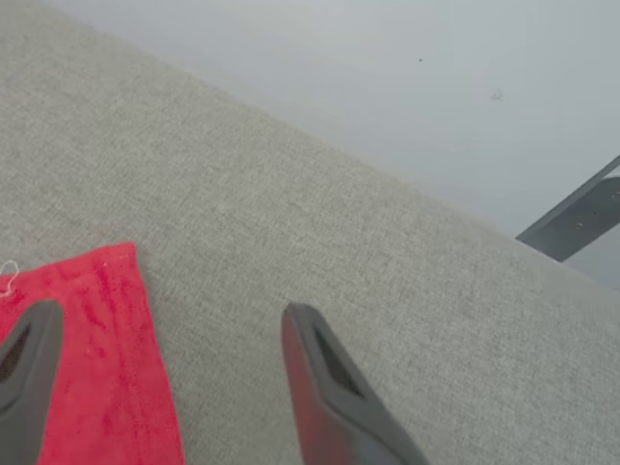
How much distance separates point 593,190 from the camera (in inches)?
23.12

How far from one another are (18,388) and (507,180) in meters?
0.506

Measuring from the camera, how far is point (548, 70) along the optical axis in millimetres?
442

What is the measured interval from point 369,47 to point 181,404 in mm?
344

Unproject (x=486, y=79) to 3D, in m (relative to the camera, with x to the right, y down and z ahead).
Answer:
(0.128, -0.115, 0.462)

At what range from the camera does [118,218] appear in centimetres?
25.7

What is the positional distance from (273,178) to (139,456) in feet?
0.524

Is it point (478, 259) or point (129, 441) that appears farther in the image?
point (478, 259)

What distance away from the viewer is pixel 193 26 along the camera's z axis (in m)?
0.501

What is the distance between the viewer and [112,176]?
26.9cm

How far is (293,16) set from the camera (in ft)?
1.533

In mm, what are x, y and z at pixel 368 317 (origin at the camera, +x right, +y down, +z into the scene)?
(26, 40, 279)

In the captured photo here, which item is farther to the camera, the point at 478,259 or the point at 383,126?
the point at 383,126

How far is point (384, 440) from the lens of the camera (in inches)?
3.24

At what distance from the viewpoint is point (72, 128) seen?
0.910 feet

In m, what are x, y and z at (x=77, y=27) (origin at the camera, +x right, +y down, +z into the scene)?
(-0.140, -0.127, 0.319)

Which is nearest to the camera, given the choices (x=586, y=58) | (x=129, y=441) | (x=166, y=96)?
(x=129, y=441)

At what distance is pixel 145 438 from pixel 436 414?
12.9 centimetres

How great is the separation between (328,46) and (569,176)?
22.0 centimetres

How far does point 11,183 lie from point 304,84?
322mm

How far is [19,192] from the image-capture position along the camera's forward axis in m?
0.246

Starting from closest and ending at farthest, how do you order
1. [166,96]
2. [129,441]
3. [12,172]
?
[129,441] < [12,172] < [166,96]

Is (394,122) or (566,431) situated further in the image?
(394,122)
